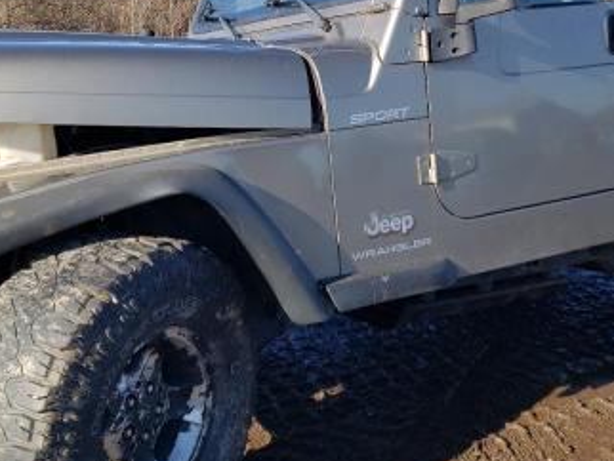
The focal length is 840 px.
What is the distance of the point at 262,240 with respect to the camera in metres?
2.28

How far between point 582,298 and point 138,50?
326cm

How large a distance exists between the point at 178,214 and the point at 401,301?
33.6 inches

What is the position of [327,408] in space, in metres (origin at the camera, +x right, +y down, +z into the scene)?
(0.08, 0.71, 3.38)

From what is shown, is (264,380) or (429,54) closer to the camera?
(429,54)

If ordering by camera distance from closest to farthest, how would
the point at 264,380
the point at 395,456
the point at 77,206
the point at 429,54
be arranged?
the point at 77,206 → the point at 429,54 → the point at 395,456 → the point at 264,380

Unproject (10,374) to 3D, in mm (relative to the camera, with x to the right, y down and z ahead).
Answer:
(-698, 338, 2015)

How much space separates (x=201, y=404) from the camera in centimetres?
240

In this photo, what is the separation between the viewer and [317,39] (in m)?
2.74

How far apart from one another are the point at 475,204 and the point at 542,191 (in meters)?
0.30

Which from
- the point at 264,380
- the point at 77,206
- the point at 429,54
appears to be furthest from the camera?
the point at 264,380

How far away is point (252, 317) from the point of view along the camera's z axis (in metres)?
2.62

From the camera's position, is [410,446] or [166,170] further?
[410,446]

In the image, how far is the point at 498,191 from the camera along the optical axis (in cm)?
274

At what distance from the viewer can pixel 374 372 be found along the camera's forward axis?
3.72m

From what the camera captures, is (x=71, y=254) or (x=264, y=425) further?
(x=264, y=425)

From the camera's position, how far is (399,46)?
253 cm

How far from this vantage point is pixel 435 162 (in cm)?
260

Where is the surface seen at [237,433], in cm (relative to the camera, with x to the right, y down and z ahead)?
(-20, 58, 246)

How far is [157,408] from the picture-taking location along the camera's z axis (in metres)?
2.32

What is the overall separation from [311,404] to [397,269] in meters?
1.05

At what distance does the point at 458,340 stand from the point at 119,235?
220 cm

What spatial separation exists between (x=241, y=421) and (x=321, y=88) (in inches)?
39.1
